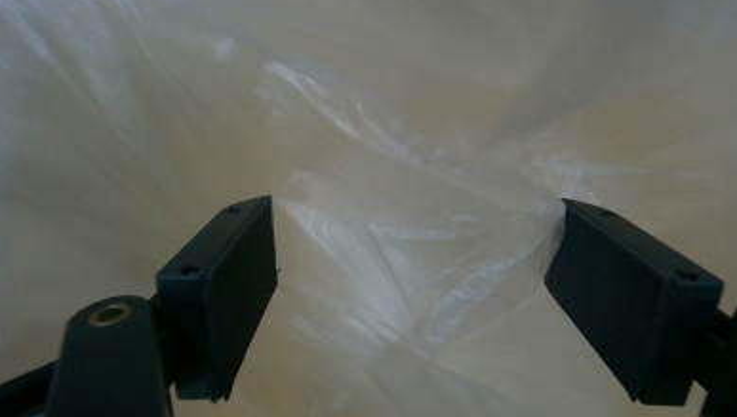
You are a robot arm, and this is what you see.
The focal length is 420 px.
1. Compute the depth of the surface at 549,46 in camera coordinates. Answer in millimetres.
Approximately 186 mm
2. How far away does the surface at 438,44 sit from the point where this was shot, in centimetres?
Approximately 19 cm
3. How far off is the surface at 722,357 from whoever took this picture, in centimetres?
Approximately 7 cm
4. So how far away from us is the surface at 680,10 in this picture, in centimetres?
Approximately 18 cm
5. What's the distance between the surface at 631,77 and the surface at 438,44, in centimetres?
Approximately 9 cm
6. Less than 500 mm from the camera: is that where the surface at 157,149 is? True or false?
True
